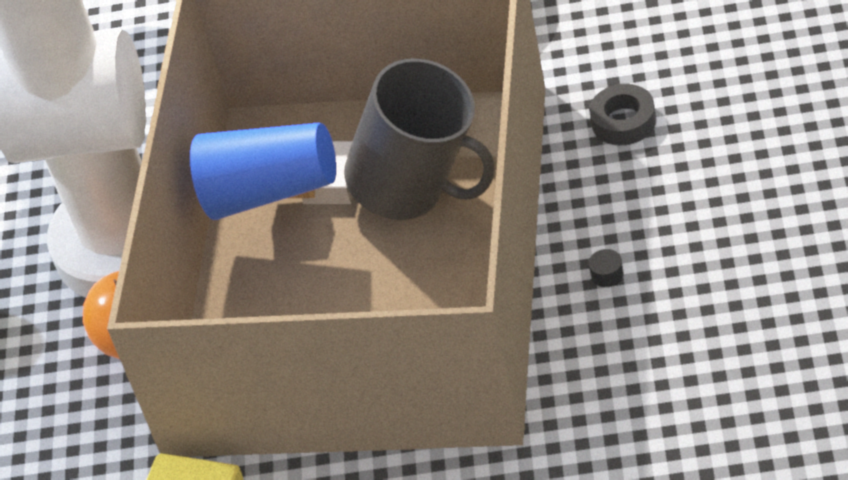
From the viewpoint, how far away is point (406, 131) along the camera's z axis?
2112mm

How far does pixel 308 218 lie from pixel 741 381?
1.396 feet

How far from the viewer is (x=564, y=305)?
2.00 m

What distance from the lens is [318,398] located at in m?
1.89

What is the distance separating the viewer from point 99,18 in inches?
91.97

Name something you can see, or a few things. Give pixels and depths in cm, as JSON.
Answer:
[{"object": "cap", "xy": [606, 268], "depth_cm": 199.7}, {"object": "mug", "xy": [403, 160], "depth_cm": 201.0}]

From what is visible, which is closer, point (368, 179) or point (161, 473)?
point (161, 473)

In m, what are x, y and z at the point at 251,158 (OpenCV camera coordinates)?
(-0.144, -0.068, 2.002)

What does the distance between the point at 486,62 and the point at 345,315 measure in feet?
1.37

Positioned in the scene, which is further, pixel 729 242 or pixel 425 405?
pixel 729 242

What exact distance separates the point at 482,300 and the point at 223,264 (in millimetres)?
239

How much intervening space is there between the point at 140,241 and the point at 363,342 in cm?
21.7

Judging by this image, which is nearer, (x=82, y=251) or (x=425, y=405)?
(x=425, y=405)

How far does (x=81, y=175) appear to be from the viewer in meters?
2.00

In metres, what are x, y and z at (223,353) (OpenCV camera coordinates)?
(-0.155, 0.088, 1.853)

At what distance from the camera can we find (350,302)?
2.04 meters

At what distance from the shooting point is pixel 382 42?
213.9 centimetres

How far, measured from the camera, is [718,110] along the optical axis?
2.12 metres
